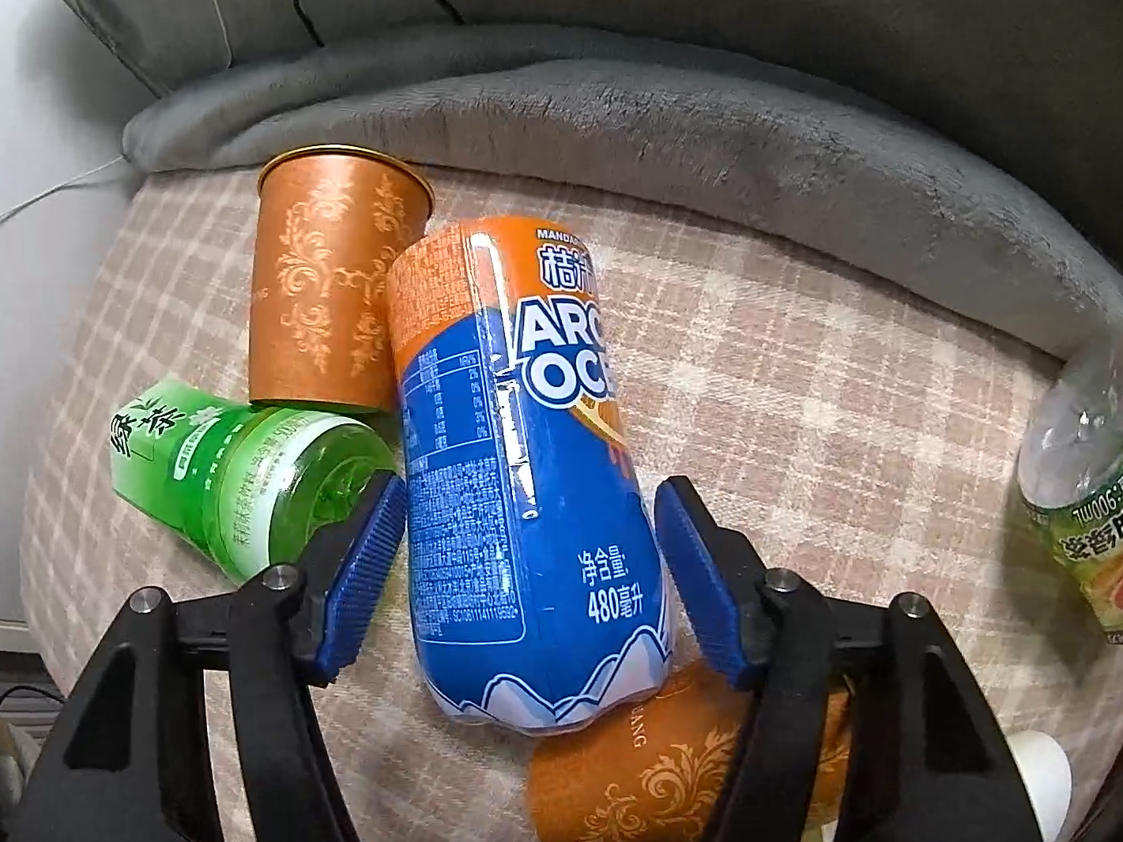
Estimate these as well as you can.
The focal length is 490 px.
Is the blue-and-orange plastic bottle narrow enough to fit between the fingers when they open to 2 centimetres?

no

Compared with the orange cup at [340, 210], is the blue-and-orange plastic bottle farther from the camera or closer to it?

closer

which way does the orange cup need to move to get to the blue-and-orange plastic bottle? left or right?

right

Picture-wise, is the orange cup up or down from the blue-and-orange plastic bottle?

up

